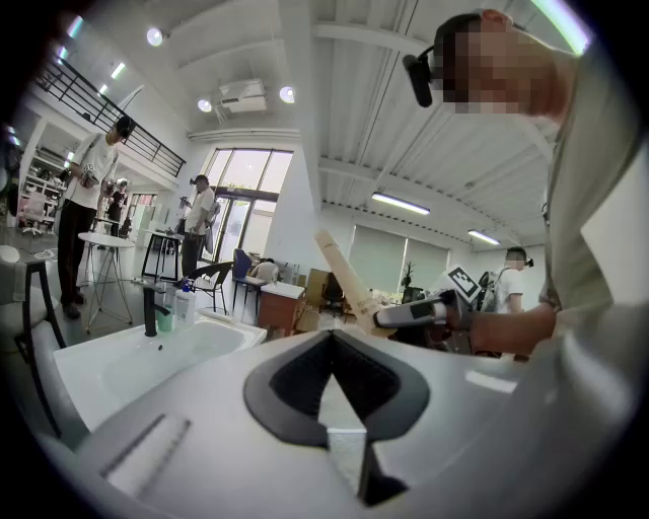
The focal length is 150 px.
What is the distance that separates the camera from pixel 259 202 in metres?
4.324

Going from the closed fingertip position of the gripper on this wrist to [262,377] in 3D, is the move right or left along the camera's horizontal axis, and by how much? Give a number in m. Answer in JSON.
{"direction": "left", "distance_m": 0.033}

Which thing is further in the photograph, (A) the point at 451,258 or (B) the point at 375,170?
(A) the point at 451,258

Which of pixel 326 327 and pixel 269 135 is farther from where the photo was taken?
pixel 269 135

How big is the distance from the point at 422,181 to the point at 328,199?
2451 millimetres

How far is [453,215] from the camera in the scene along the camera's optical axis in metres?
3.019

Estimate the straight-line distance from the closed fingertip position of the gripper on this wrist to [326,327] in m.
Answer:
2.916

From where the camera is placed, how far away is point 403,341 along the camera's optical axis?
8.25 inches

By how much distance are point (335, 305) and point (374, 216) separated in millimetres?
2800

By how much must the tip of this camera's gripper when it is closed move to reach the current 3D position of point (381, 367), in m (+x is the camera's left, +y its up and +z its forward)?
(-0.016, 0.005, -0.054)

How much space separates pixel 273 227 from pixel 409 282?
415.7 centimetres

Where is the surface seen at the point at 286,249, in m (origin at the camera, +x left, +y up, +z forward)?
(1.138, 0.218, 4.164)

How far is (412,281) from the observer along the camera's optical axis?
14.226 ft

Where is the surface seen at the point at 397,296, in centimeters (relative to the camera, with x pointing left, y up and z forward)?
(-210.7, -118.0, 434.5)

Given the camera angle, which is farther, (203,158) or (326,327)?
(203,158)

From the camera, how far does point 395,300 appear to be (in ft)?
14.012

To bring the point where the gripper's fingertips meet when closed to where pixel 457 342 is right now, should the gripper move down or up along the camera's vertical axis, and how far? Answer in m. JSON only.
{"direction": "down", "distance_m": 0.072}

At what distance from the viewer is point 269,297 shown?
1542 mm

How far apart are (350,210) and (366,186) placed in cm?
137.1

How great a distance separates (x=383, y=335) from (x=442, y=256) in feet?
18.148

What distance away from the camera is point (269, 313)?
154.1cm

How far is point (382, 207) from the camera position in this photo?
12.494 ft

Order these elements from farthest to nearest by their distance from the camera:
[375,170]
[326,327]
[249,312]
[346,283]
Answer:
[326,327] > [375,170] > [249,312] > [346,283]

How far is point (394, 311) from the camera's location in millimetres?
198

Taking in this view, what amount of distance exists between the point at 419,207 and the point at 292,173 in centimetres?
357.6

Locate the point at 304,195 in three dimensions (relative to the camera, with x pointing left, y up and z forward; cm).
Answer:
(65.7, 181.3, 421.9)

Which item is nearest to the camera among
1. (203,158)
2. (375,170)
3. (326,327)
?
(375,170)
